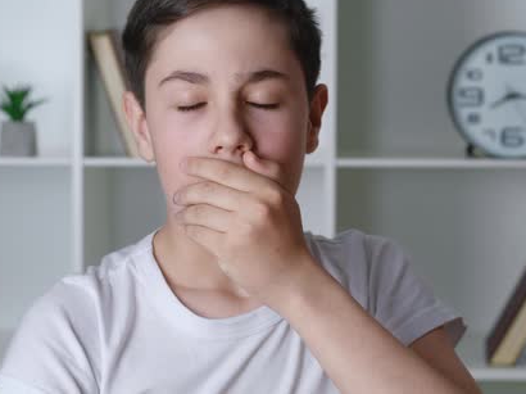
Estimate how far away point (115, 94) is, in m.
2.158
